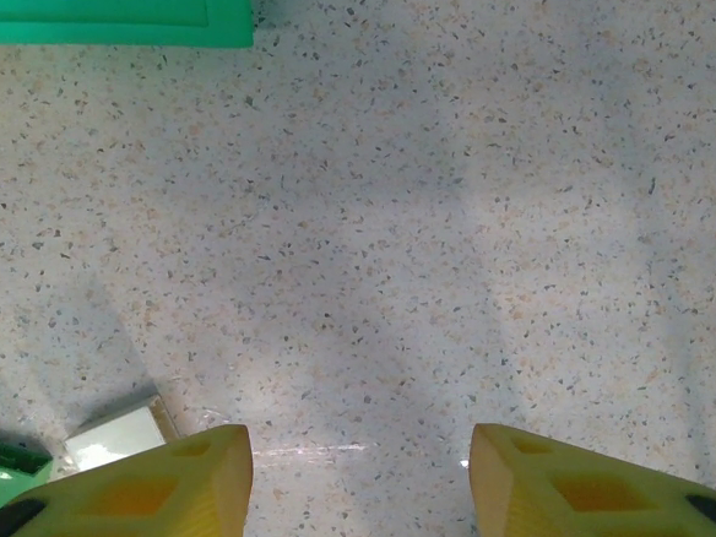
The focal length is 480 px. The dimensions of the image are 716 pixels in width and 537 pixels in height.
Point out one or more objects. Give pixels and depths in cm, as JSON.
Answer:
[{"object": "white brick", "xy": [113, 438], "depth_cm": 19.8}]

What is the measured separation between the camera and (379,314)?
22.1 centimetres

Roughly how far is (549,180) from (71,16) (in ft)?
0.67

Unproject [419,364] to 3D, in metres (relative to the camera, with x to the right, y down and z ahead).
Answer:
(0.029, 0.045, 0.225)

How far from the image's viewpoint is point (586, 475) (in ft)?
0.23

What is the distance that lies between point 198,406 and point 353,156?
0.436 ft

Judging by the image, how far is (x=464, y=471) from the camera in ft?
0.76

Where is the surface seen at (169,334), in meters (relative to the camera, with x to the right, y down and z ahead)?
(-0.084, 0.029, 0.213)

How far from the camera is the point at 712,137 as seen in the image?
23.0cm

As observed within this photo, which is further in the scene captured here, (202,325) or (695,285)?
(695,285)

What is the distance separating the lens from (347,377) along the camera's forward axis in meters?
0.22

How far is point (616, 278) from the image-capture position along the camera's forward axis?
23.1 centimetres

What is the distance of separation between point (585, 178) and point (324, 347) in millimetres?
145

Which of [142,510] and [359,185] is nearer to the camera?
[142,510]

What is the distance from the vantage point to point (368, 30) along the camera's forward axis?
0.21 m

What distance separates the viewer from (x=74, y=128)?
20.2cm

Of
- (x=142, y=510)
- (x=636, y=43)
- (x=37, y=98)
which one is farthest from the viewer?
(x=636, y=43)
